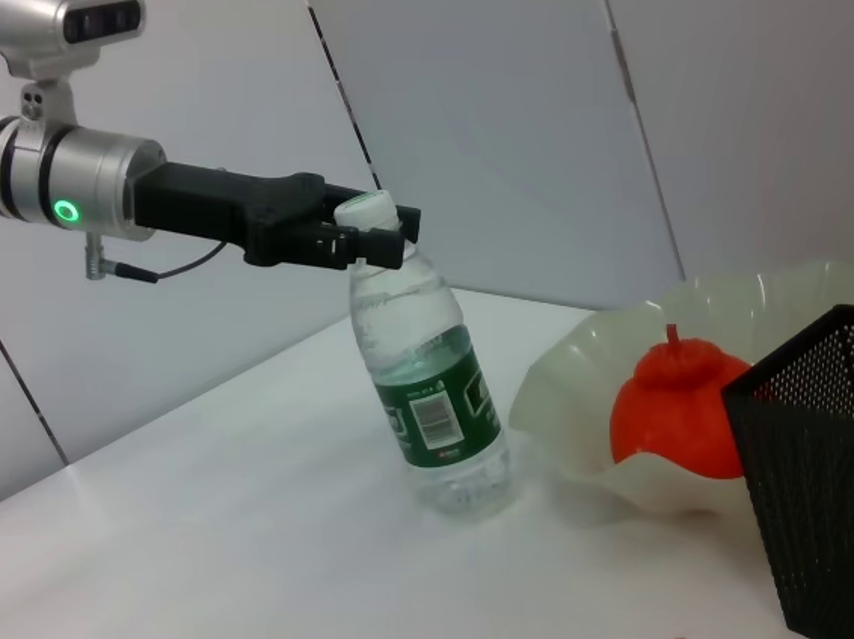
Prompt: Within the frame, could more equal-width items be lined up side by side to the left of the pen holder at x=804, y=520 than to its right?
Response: yes

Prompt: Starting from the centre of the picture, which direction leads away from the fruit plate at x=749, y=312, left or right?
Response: left

